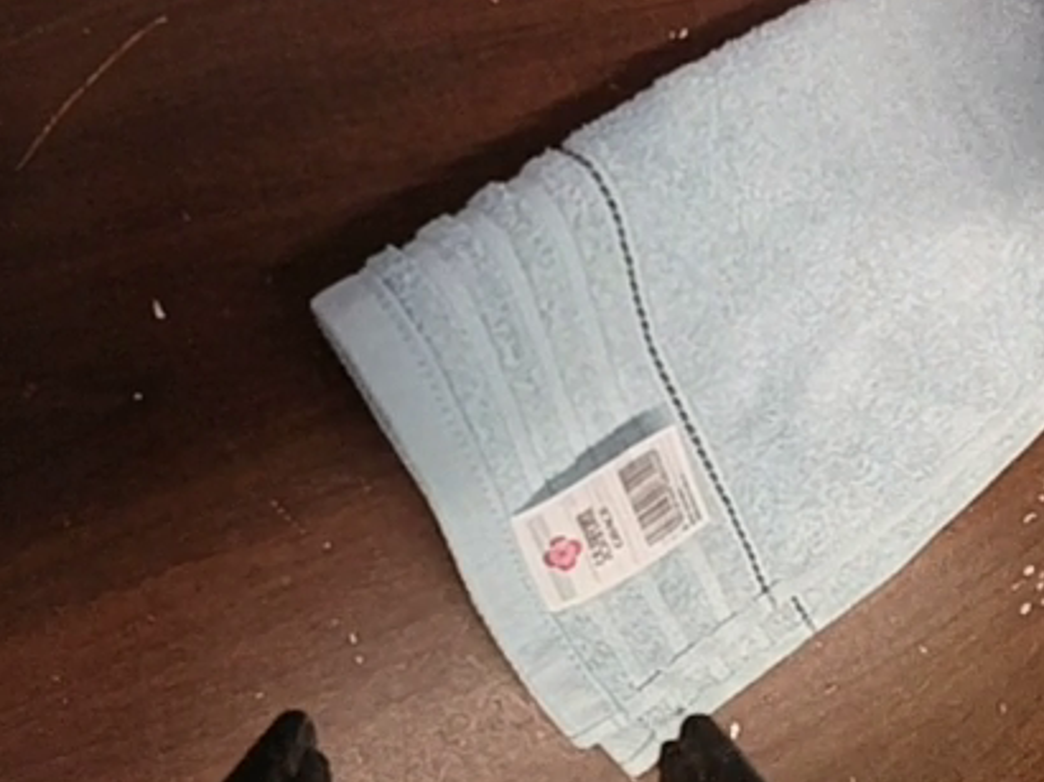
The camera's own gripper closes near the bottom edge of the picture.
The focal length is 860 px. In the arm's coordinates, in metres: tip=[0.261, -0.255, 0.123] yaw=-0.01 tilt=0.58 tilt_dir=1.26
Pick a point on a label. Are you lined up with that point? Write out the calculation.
Label: at (617, 518)
Going straight down, the gripper lands at: (406, 585)
Offset right in the image: about 0.051 m
Offset up in the image: about 0.018 m
Image right, in the arm's axes = (cos(yaw), sin(yaw)) = (cos(-0.01), sin(-0.01)) = (1.000, -0.010)
Image up, in the arm's axes = (-sin(yaw), cos(yaw)) = (0.010, 1.000)
Move = offset right * image right + offset up * image up = 0.051 * (1.000, -0.010) + 0.018 * (0.010, 1.000) = (0.051, 0.017) m
Goal = tip + move = (0.261, -0.255) + (0.051, 0.017) = (0.312, -0.238) m
Distance to move = sqrt(0.051^2 + 0.017^2) = 0.054 m
Lined up (within 0.02 m)? 0.054 >= 0.02, so no
